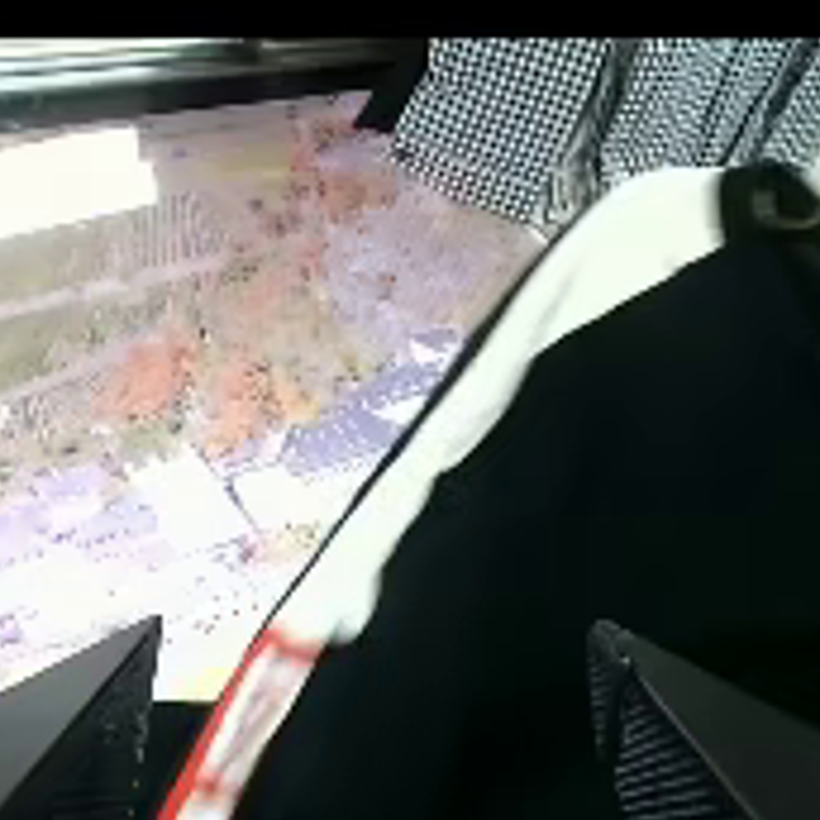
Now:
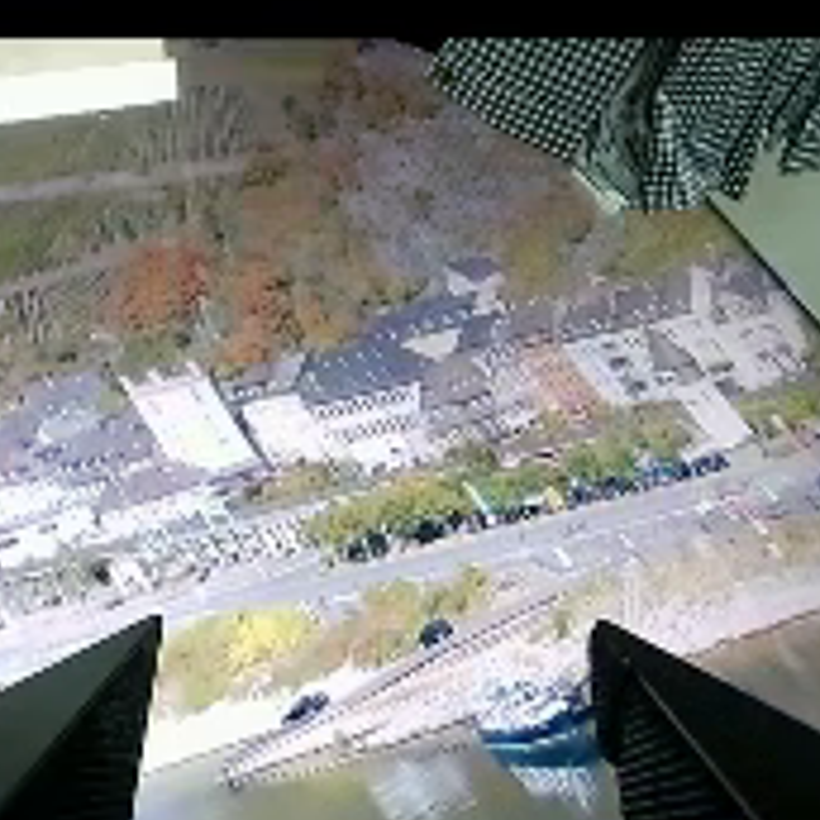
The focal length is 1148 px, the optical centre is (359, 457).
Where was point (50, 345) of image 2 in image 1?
[53, 442]
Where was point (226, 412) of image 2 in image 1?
[219, 486]
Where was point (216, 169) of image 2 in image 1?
[195, 269]
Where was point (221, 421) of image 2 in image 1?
[216, 495]
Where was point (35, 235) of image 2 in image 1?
[33, 345]
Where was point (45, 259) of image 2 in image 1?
[44, 365]
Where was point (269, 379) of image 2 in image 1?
[256, 454]
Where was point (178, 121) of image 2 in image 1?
[157, 229]
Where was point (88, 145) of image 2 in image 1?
[75, 259]
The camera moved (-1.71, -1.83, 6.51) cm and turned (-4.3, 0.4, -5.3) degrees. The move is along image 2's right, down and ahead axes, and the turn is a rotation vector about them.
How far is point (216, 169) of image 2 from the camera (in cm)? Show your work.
Match in image 1: (195, 269)
Lens distortion: small
Without the rotation = (195, 269) rotated by (4.3, -0.4, 5.3) degrees = (207, 164)
Parallax in x = 207 - 216 = -9 px, too small to triangulate
Estimated depth ≈ 81.0 cm
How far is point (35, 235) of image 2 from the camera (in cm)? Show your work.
Match in image 1: (33, 345)
Lens distortion: small
Without the rotation = (33, 345) rotated by (4.3, -0.4, 5.3) degrees = (37, 226)
Parallax in y = 226 - 235 = -9 px, too small to triangulate
Estimated depth ≈ 70.5 cm
